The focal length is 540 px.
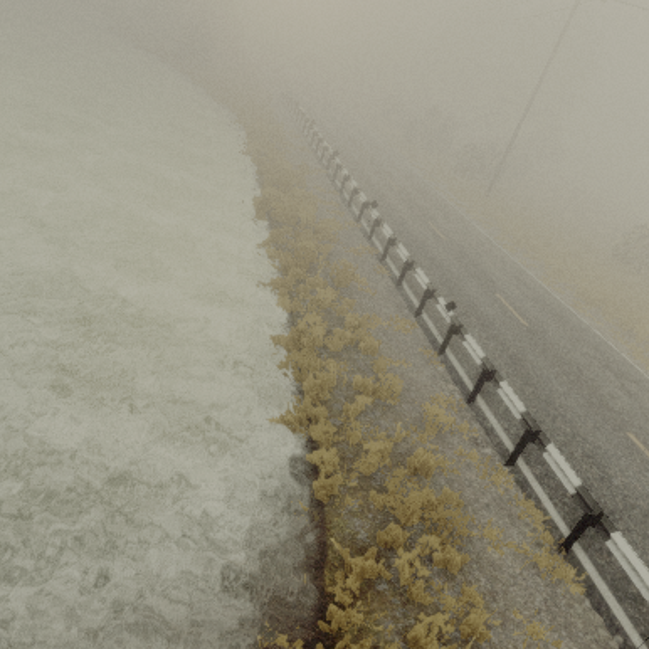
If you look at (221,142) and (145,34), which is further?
(145,34)

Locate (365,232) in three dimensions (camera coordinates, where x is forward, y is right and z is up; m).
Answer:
(20.80, 1.58, 3.28)

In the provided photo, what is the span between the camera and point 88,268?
13371 millimetres

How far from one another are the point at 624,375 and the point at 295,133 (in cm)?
2761

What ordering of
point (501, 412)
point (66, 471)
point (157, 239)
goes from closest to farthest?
1. point (66, 471)
2. point (501, 412)
3. point (157, 239)

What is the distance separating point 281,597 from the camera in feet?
20.6

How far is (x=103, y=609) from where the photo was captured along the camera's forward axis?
5686mm

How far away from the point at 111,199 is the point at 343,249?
7.49 metres

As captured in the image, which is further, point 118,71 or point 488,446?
point 118,71

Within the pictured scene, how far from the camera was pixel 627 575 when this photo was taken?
7.64 m

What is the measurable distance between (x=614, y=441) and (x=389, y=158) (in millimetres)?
30258

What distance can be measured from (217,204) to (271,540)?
1577cm

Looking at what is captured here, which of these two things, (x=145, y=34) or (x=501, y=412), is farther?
(x=145, y=34)

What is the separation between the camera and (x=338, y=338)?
11885 mm

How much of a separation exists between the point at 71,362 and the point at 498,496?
794 cm

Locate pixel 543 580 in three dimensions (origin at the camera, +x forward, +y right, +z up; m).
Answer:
(7.34, 3.24, -3.78)

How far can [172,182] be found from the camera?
2150cm

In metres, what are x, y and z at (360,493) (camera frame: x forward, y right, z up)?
(7.91, 0.56, -2.60)

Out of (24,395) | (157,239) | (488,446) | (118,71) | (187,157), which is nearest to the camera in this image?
(24,395)

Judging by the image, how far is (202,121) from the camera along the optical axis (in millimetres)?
33431

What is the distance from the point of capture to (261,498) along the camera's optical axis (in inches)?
307

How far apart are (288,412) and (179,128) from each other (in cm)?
2491
